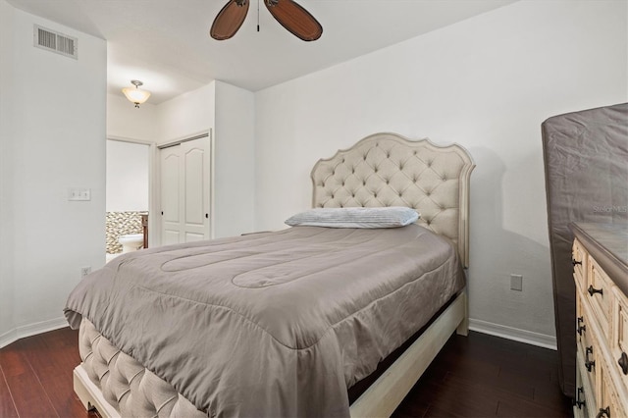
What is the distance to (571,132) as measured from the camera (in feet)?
5.11

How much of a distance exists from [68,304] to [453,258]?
2.20 metres

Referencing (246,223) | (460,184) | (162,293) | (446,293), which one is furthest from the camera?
(246,223)

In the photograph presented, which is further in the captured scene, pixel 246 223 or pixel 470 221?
pixel 246 223

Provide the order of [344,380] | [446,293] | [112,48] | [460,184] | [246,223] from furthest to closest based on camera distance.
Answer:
1. [246,223]
2. [112,48]
3. [460,184]
4. [446,293]
5. [344,380]

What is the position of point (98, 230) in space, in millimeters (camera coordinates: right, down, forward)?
(-1971, 193, 2855)

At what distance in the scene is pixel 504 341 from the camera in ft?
7.27

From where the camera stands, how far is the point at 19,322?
2.40m

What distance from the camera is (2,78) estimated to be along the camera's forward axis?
2279 millimetres

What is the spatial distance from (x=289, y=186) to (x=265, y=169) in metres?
0.50

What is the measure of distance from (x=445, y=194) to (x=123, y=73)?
3695 mm

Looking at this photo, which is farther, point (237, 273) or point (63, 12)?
point (63, 12)

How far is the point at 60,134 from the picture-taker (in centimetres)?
263

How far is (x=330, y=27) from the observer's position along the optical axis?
2.62 meters

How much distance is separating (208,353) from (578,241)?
1.42 meters

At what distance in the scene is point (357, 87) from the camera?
314cm

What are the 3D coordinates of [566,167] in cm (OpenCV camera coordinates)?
(126, -21, 155)

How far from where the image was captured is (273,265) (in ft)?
4.09

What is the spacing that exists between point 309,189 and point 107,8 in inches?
91.6

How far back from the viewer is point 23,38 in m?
2.45

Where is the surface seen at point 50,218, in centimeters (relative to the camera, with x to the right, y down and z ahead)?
(-218, 8, 258)

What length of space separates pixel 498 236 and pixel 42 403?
9.58 ft

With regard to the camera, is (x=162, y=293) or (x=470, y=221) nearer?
(x=162, y=293)
